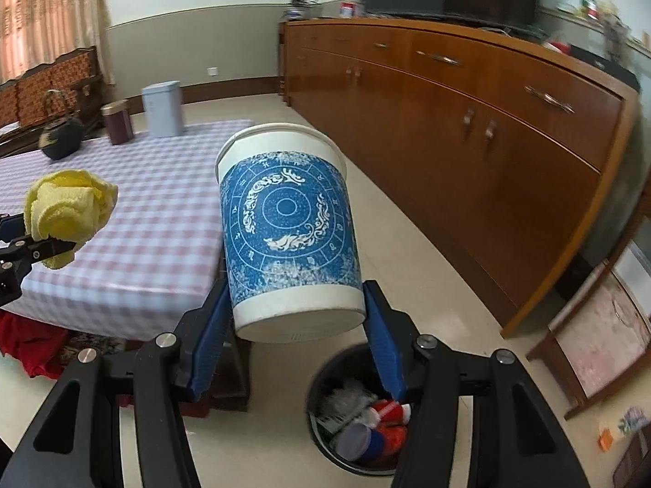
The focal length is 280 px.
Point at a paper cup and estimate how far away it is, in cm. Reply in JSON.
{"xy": [287, 227], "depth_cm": 9.7}
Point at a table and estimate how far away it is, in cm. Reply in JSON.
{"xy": [164, 209], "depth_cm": 36.1}
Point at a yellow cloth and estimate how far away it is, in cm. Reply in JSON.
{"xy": [67, 204], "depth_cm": 10.1}
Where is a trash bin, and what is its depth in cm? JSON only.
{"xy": [337, 374], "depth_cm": 42.5}
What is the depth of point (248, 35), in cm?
227.6
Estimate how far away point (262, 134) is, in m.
0.118
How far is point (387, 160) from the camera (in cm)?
114.5
